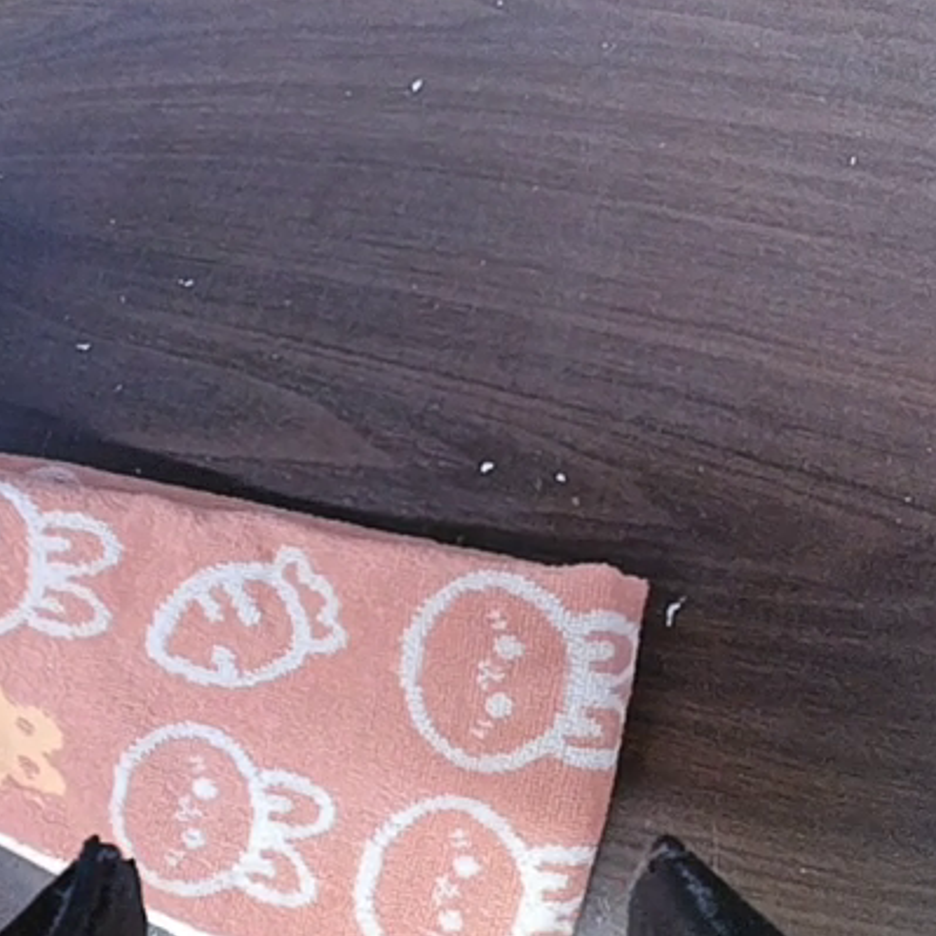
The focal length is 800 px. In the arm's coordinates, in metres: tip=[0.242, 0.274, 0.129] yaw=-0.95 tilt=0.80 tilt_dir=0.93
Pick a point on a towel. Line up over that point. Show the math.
Towel: at (343, 735)
Spot straight below the gripper: (502, 811)
Error right in the picture ≈ -0.041 m
Error up in the picture ≈ 0.020 m
Picture right, in the arm's axes = (cos(yaw), sin(yaw)) = (cos(-0.95), sin(-0.95)) = (0.582, -0.813)
Picture up, in the arm's axes = (-sin(yaw), cos(yaw)) = (0.813, 0.582)
Move = error right × picture right + error up × picture up = -0.041 × (0.582, -0.813) + 0.020 × (0.813, 0.582) = (-0.008, 0.045) m
New position = tip + move = (0.242, 0.274) + (-0.008, 0.045) = (0.234, 0.319) m
Length of the move = √((-0.008)² + 0.045²) = 0.046 m
Lined up before moving (within 0.02 m)? 0.046 ≥ 0.02, so no
